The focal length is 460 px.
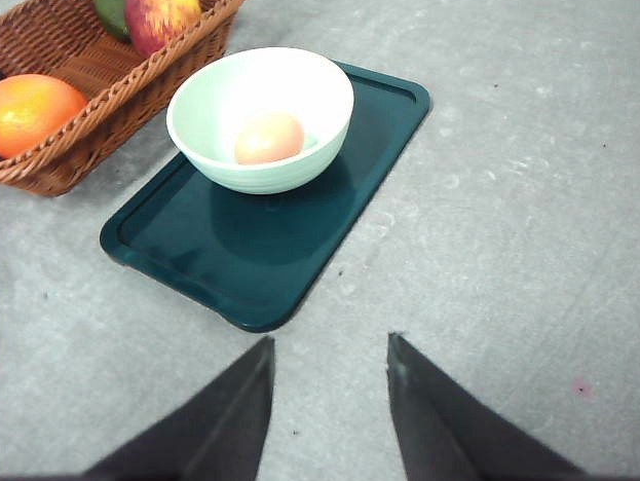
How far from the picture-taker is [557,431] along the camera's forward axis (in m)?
0.252

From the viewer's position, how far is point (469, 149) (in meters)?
0.378

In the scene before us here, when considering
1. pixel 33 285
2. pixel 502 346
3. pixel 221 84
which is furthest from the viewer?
pixel 221 84

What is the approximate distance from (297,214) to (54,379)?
190 mm

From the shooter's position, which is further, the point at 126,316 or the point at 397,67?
the point at 397,67

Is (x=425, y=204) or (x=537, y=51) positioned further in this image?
(x=537, y=51)

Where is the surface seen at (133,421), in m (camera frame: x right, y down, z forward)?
(-0.108, 0.105, 0.273)

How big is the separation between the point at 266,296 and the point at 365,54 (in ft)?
0.938

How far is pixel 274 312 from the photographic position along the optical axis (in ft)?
0.974

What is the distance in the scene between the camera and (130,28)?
0.424 metres

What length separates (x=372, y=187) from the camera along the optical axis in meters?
0.353

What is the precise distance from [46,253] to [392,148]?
27.7 centimetres

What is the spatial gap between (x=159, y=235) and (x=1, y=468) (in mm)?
168

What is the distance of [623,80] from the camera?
16.25 inches

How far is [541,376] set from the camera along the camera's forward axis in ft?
0.883

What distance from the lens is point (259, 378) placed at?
0.333 ft

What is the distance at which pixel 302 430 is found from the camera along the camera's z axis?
263 mm

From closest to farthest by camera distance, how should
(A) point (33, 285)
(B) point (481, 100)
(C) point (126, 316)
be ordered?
(C) point (126, 316)
(A) point (33, 285)
(B) point (481, 100)

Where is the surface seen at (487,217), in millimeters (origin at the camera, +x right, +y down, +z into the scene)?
(122, -17, 338)

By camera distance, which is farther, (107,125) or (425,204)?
(107,125)

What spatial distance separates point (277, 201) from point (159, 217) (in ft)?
0.299

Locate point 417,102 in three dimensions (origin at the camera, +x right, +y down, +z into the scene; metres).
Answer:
(0.085, -0.121, 0.405)

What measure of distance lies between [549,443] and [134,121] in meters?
0.393
